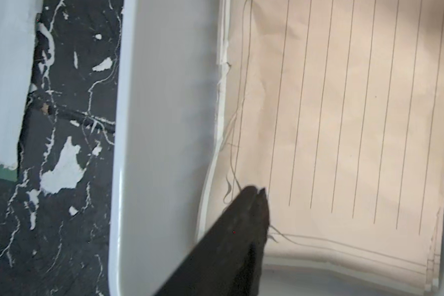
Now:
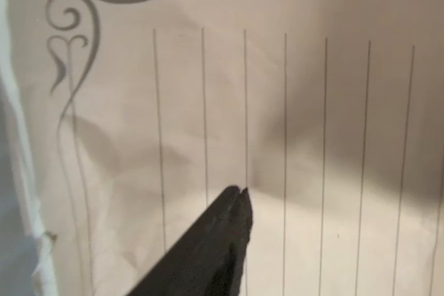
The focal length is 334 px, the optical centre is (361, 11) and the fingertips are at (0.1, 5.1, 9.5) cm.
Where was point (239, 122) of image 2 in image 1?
[327, 18]
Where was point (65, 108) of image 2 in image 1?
out of view
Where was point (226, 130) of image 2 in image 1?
[319, 23]
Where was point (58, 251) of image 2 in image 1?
[230, 74]
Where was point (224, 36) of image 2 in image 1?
out of view
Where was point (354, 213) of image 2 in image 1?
[387, 72]
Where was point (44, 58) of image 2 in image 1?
out of view
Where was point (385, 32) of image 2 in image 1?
out of view
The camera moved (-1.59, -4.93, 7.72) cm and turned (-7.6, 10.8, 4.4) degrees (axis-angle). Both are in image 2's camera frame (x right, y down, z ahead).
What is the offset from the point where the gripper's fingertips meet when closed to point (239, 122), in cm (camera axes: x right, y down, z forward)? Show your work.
In image 1: (327, 18)
Lens distortion: small
Corrected for the turn = (327, 18) rotated by (7.6, -10.8, -4.4) degrees = (260, -22)
Shift in y = -22 - 122 = -144 px
Pixels from centre = -22 - 11 = -33 px
Depth = (focal length * move down - pixels from centre * move ahead) / shift = (334 * (-4.93) - (-33) * 7.72) / (-144) = (-1646.62 - (-254.76)) / (-144) = -1391.86 / (-144) = 9.7 cm
Right of the camera: about -3.5 cm
Down from the camera: about 3.0 cm
From the fingertips = (right, down, depth) - fingertips = (-3.5, 3.0, 9.7) - (0.1, 5.1, 9.5) = (-3.6, -2.1, 0.2) cm
Would closing now pinch that exact spot? maybe
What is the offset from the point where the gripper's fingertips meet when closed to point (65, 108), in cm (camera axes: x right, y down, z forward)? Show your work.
In image 1: out of view, so can't triangulate
Estimated depth: about 10.2 cm
Right of the camera: about -9.1 cm
Down from the camera: about 2.7 cm
From the fingertips = (right, down, depth) - fingertips = (-9.1, 2.7, 10.2) - (0.1, 5.1, 9.5) = (-9.2, -2.4, 0.7) cm
Would closing now pinch that exact spot? no
